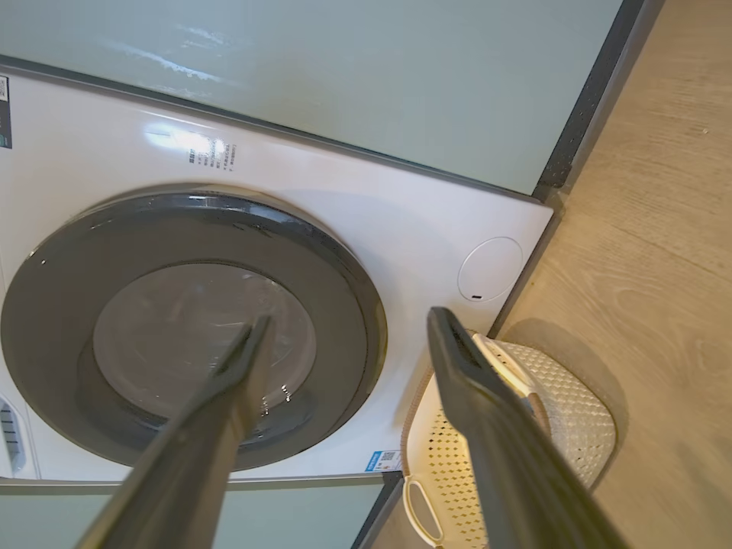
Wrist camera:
### Along the viewing direction, how far away is the surface at (443, 134) (mm)? No need to be exact.
Around 447 millimetres.

### Quick one: depth of the surface at (640, 93) (mm)? No need to be exact.
Around 490 millimetres.

### Work out how far the surface at (627, 465) is from the surface at (562, 144). Use mm. No need to be exact.
I get 410 millimetres.

### For the surface at (561, 320) and the surface at (722, 385), which is farther from the camera?
The surface at (561, 320) is the more distant one.

### Check which of the surface at (627, 465) and the surface at (562, 144) is farther from the camera.
The surface at (562, 144) is further away.

### Tell me the distance from the viewpoint to the surface at (527, 183). Use mm. No need to be exact.
Roughly 517 millimetres.

### how far between the surface at (722, 385) and the surface at (527, 183)
Use mm. No need to be exact.
The distance is about 310 millimetres.

